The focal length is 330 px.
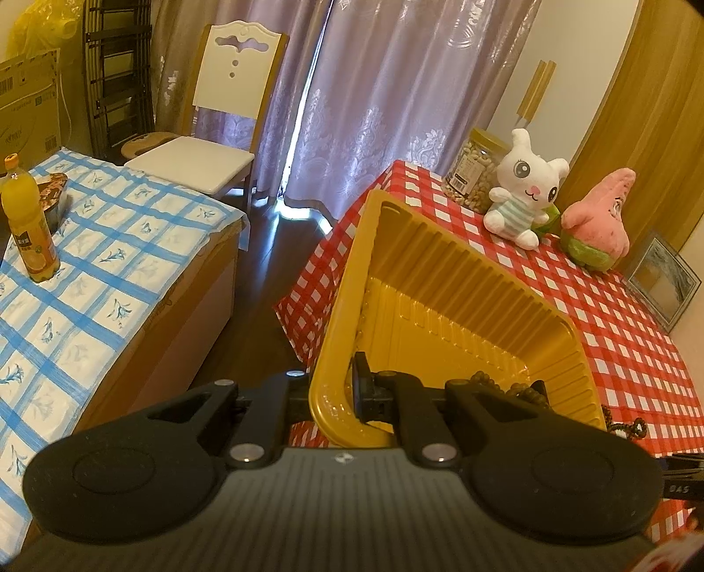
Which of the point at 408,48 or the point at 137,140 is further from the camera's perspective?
the point at 137,140

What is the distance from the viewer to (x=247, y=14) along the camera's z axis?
1108 mm

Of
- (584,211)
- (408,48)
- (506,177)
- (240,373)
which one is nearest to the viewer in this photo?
(506,177)

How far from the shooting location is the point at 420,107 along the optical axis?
1.304 metres

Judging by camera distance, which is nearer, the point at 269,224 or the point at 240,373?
the point at 240,373

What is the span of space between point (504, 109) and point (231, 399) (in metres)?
1.388

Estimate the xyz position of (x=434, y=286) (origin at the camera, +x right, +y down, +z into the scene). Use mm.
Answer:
(81, 7, 286)

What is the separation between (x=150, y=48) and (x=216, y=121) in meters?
0.694

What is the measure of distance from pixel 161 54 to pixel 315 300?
65.08 inches

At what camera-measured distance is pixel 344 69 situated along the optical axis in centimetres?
123.9

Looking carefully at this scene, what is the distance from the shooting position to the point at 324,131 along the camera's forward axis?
143.4 centimetres

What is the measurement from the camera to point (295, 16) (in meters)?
1.081

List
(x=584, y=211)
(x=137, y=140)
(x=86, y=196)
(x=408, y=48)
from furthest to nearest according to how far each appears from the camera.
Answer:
(x=137, y=140) → (x=408, y=48) → (x=86, y=196) → (x=584, y=211)

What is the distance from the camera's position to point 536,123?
77.4 centimetres

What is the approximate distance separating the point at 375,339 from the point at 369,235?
83 millimetres

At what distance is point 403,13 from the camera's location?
1016mm

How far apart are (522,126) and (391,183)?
0.659m

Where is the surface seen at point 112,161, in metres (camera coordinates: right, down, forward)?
(-1.144, -0.578, 1.254)

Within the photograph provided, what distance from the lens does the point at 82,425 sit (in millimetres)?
346

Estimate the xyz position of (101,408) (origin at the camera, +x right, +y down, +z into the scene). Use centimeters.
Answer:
(-40.0, 21.5, 40.1)

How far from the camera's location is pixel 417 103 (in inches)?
51.09

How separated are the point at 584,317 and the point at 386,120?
1.218 meters

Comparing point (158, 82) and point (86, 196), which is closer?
point (86, 196)
